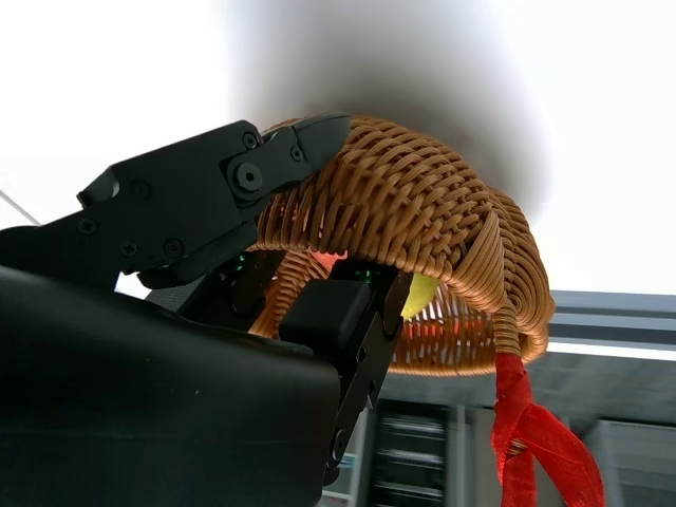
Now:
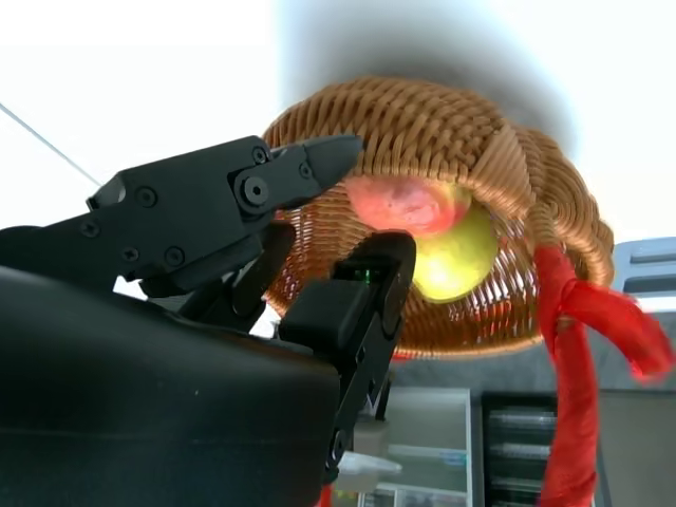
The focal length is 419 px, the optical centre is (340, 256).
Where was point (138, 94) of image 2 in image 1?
out of view
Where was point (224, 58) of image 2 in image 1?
[82, 61]
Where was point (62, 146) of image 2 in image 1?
out of view
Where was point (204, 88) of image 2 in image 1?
[61, 81]
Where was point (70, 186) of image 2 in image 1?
out of view
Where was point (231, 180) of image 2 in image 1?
on the gripper
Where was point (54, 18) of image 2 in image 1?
out of view
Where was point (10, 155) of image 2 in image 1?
out of view
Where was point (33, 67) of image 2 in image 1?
out of view
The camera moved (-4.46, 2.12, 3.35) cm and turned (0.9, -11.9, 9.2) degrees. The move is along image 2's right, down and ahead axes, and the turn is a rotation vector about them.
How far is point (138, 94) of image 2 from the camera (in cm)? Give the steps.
Match in image 1: out of view, so can't triangulate
Depth by eye ≈ 24.4 cm
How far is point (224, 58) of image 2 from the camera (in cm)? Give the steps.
Match in image 1: (82, 61)
Lens distortion: small
Without the rotation = (82, 61) rotated by (-0.9, 11.9, -9.2) degrees = (167, 121)
Disparity in y = 121 − 58 = 63 px
Pixels from centre = 121 − 256 = -135 px
Depth = (focal length × move down − pixels from centre × move ahead) ÷ disparity = (419 × 2.12 − (-135) × 3.35) ÷ 63 = (888.28 − (-452.25)) ÷ 63 = 1340.53 ÷ 63 = 21.3 cm
